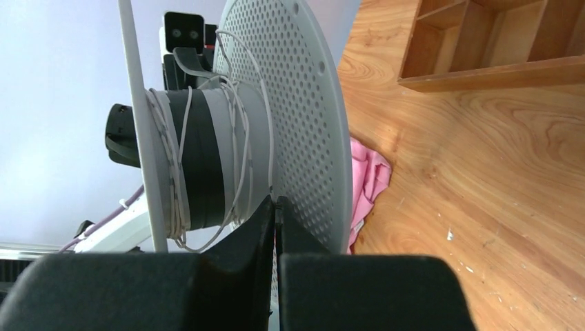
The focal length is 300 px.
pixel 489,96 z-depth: 33 centimetres
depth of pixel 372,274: 3 centimetres
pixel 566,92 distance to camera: 26 centimetres
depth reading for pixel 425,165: 40 centimetres
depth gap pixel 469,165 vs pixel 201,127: 19 centimetres
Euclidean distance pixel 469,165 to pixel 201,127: 31 centimetres
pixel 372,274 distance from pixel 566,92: 34 centimetres
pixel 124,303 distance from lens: 3 centimetres
